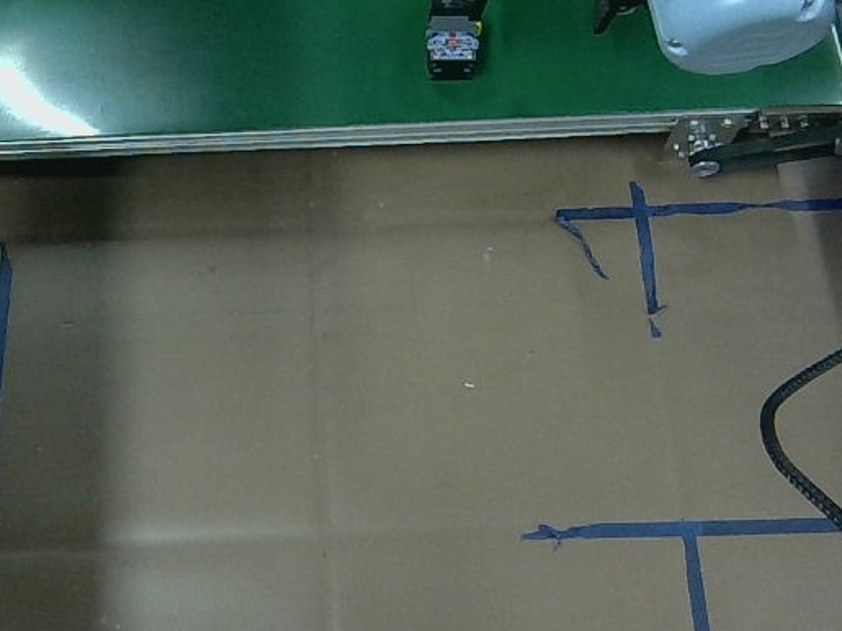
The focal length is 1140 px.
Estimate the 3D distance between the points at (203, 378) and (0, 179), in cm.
23.8
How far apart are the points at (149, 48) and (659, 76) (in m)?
0.383
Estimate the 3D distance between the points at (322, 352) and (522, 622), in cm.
23.1
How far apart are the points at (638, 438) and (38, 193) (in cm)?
49.2
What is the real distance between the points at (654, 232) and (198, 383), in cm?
36.3
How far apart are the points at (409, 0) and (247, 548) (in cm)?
42.6
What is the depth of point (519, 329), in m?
0.840
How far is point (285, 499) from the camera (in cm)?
79.8
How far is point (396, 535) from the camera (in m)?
0.783
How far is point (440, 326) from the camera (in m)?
0.844
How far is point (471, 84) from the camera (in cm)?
84.7
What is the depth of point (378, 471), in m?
0.804
